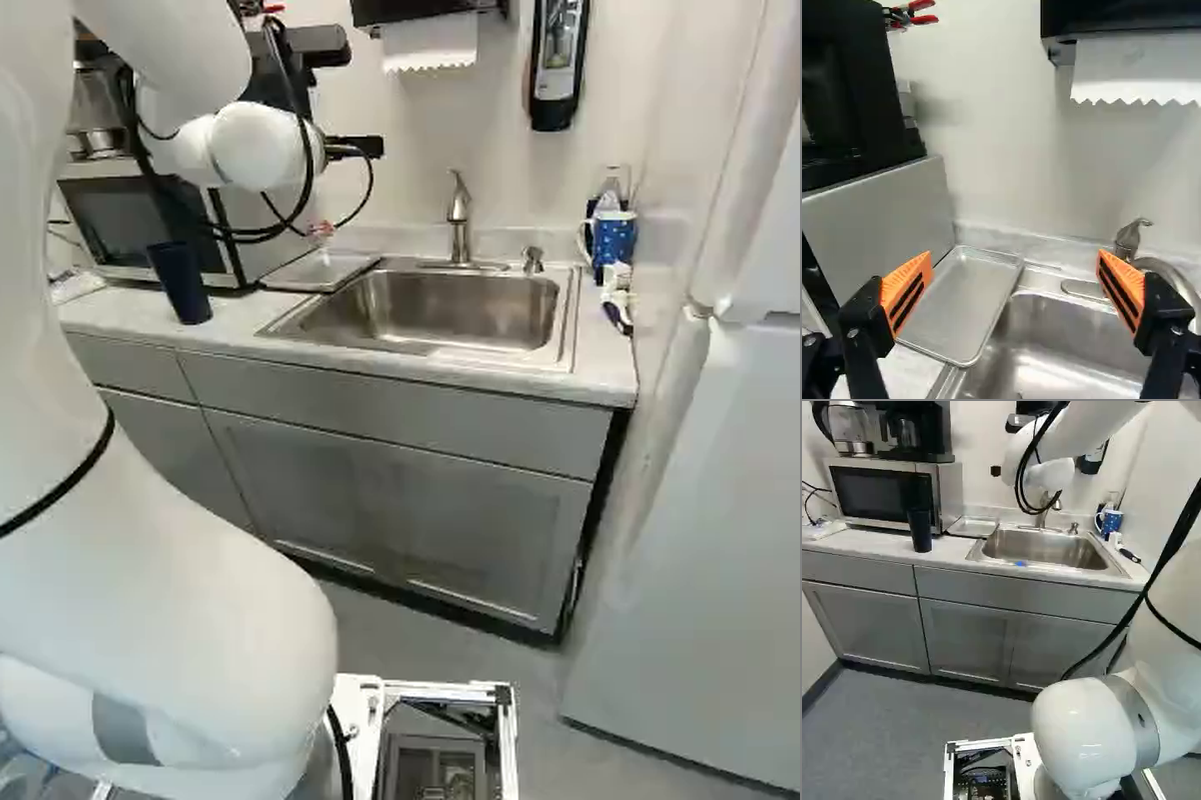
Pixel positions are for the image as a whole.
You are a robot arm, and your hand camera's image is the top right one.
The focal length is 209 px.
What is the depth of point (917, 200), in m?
0.49
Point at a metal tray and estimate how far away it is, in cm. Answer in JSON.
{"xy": [959, 307], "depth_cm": 48.9}
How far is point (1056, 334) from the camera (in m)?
0.54
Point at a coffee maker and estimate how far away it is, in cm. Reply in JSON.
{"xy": [810, 86], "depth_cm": 33.3}
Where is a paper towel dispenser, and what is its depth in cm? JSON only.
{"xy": [1154, 12], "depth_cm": 23.9}
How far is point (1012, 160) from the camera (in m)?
0.57
